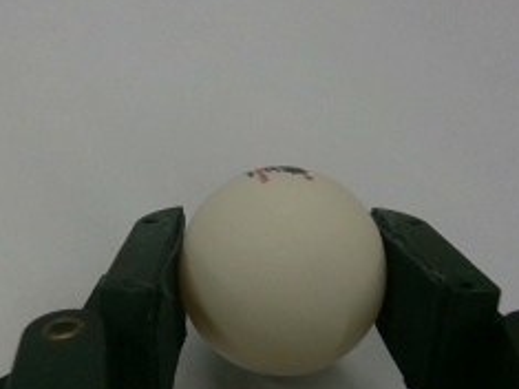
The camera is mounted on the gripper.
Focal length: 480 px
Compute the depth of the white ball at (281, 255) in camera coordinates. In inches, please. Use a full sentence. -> The estimated depth of the white ball at (281, 255) from the camera is 2.8 in.
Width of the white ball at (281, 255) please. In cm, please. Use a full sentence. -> The width of the white ball at (281, 255) is 3.5 cm.
